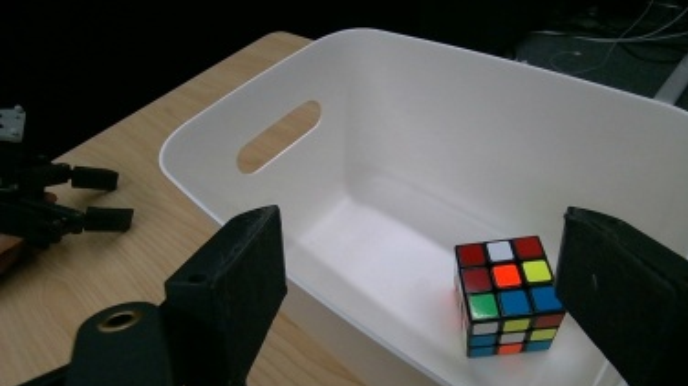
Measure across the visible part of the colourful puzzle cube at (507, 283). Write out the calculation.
Real size: about 7.3 cm
Opposite edges: (503, 241), (516, 352)
Apparent size = sqrt((516 - 503)^2 + (352 - 241)^2) = 112 px
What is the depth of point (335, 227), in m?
0.36
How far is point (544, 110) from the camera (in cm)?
24.8
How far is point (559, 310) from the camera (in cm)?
22.8
